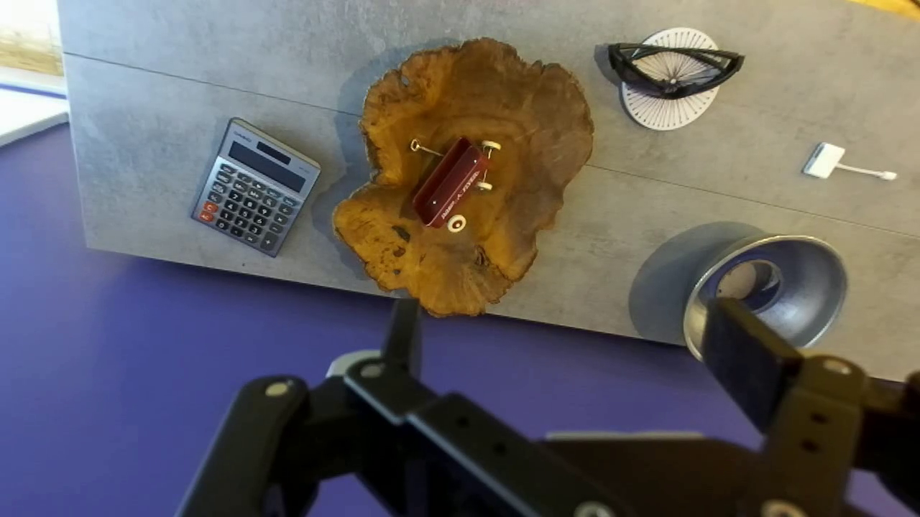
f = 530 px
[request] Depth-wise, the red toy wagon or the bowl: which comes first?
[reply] the red toy wagon
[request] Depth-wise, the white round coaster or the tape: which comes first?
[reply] the white round coaster
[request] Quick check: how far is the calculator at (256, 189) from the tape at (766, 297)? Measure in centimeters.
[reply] roughly 64.3 centimeters
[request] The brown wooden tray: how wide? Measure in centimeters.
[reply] roughly 23.4 centimeters
